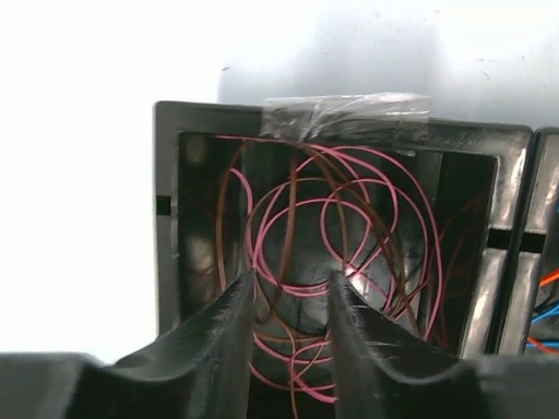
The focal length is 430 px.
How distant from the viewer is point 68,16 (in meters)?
0.231

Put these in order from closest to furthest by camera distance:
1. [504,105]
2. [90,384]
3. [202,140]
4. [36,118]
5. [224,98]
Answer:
[90,384] < [202,140] < [504,105] < [224,98] < [36,118]

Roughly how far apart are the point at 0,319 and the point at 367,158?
254 mm

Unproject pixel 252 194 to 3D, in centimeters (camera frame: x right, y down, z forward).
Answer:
(-1.4, -0.8, 22.5)

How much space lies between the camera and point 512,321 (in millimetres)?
142

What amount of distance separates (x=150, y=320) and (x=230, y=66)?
6.06 inches

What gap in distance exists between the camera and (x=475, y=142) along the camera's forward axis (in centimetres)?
13.3

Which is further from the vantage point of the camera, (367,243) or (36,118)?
(36,118)

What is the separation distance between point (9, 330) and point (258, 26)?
0.805ft

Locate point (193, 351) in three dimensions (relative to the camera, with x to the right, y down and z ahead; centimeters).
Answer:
(-1.6, 2.7, 8.0)

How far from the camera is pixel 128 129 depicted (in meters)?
0.236

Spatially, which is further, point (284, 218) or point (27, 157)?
point (27, 157)

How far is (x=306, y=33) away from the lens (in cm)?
21.0

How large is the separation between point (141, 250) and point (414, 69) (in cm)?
17.6

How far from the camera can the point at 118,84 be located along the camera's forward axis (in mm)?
233

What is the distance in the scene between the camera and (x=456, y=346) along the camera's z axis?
0.508 ft

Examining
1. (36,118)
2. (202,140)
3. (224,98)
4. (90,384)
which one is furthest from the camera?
(36,118)

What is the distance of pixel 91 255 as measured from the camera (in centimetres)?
25.6

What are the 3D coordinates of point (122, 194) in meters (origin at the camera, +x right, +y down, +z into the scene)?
(-0.088, -0.008, 0.244)

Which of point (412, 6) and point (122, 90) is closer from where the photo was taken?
point (412, 6)

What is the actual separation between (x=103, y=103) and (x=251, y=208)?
0.326 ft

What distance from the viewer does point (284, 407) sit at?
23.6cm

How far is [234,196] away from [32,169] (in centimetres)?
12.5
